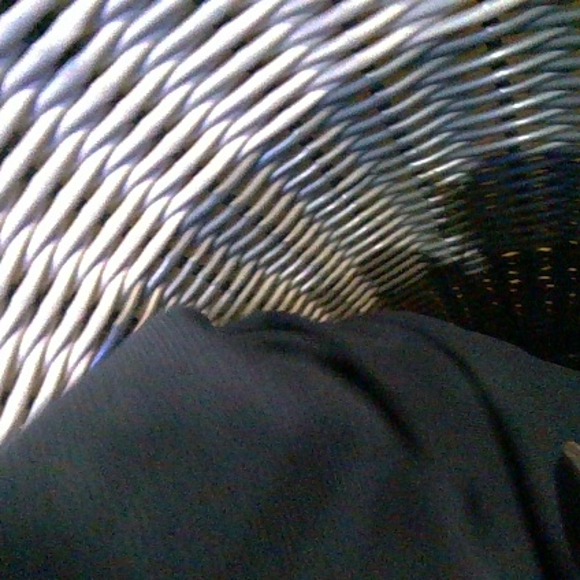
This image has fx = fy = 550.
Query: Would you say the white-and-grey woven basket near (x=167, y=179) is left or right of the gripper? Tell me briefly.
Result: Left for the white-and-grey woven basket near (x=167, y=179).
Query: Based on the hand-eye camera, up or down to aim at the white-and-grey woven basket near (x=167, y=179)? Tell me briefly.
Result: Should be up.
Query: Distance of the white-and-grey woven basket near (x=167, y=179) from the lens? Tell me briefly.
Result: I'd estimate 180 millimetres.
